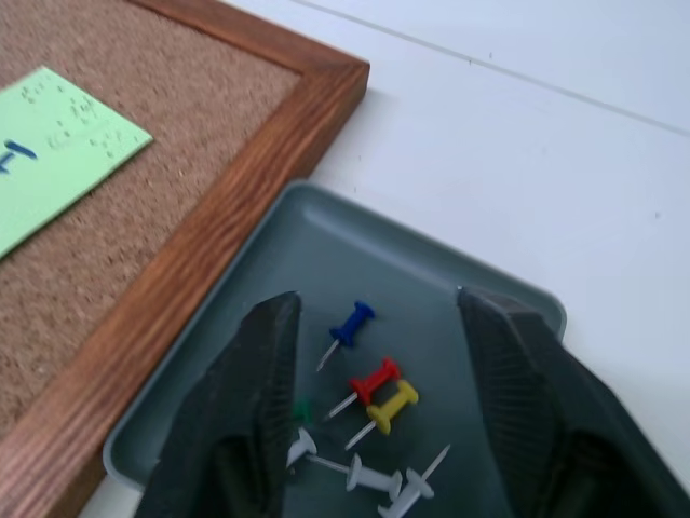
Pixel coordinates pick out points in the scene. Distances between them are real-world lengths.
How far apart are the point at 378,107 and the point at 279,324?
11.5 cm

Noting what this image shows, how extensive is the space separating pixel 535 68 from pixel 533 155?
0.191 feet

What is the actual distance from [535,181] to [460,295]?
0.082 metres

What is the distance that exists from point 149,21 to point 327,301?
130mm

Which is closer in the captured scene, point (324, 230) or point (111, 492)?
point (111, 492)

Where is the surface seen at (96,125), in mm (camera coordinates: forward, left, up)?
(134, 79, 43)

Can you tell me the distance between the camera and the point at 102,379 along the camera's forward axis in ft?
0.324

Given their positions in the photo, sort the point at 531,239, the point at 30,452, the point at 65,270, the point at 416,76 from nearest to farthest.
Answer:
the point at 30,452 → the point at 65,270 → the point at 531,239 → the point at 416,76

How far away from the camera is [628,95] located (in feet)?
0.670

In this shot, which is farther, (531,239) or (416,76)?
(416,76)

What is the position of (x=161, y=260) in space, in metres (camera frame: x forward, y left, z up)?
(0.115, 0.050, 0.000)

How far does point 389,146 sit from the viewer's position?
167mm

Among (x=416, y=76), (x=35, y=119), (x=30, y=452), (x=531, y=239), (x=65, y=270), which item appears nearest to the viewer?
(x=30, y=452)

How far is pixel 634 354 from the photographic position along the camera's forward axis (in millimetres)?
138

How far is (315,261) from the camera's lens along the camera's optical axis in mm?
133

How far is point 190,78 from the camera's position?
0.150 meters

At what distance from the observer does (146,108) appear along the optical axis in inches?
5.53

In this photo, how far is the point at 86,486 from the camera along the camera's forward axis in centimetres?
9.4

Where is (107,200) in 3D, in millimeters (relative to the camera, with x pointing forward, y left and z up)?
(123, 69, 17)

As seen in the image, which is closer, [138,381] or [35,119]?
[138,381]

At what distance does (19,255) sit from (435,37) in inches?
7.58

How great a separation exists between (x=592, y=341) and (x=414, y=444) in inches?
2.75

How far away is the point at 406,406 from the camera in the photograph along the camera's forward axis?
0.118 metres
